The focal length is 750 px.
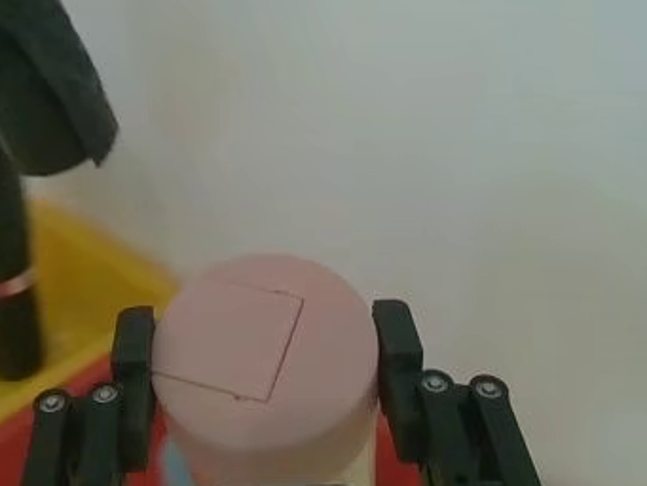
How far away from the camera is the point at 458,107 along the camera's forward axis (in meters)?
0.295

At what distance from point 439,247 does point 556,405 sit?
0.080 meters

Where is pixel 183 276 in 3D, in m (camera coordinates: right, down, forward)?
(-0.084, 0.019, 0.443)

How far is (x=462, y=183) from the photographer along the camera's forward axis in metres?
0.310

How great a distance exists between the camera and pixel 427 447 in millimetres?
149

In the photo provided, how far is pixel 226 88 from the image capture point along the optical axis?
1.194ft

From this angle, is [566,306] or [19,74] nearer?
[19,74]

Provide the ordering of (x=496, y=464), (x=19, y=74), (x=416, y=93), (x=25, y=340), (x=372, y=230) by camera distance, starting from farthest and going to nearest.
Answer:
(x=25, y=340)
(x=372, y=230)
(x=416, y=93)
(x=19, y=74)
(x=496, y=464)

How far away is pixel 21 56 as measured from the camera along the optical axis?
258 mm

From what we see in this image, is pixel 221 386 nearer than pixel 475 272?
Yes

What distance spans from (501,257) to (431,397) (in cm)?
17.0

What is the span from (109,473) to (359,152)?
22.3cm

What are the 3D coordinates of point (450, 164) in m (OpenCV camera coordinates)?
(0.051, -0.032, 0.309)

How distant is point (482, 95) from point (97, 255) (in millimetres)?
265

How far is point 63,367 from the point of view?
37.7cm

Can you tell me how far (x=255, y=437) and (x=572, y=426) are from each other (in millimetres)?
214

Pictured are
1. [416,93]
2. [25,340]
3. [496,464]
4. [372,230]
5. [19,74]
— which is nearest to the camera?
[496,464]

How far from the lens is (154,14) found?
14.70 inches

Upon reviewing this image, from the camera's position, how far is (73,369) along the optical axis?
0.377m

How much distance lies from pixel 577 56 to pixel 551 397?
144mm

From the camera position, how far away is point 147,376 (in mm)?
156

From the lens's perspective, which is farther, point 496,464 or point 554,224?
point 554,224

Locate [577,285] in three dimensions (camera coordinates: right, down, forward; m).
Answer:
(0.096, 0.015, 0.299)
